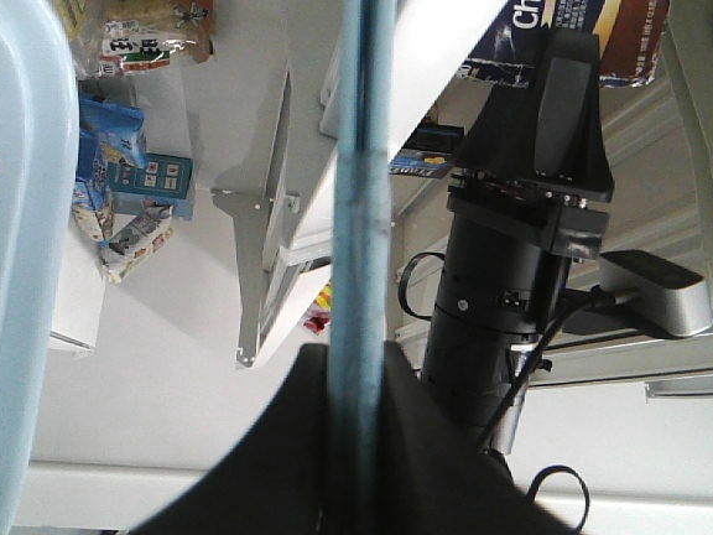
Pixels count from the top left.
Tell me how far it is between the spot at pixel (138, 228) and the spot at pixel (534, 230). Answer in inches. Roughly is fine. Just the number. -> 38
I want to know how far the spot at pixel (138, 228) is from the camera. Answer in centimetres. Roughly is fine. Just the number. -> 112
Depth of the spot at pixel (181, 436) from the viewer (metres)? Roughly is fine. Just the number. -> 1.29
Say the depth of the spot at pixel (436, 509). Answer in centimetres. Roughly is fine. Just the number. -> 7
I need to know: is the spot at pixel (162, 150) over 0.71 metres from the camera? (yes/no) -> yes
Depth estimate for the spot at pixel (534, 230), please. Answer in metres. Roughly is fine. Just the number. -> 0.27
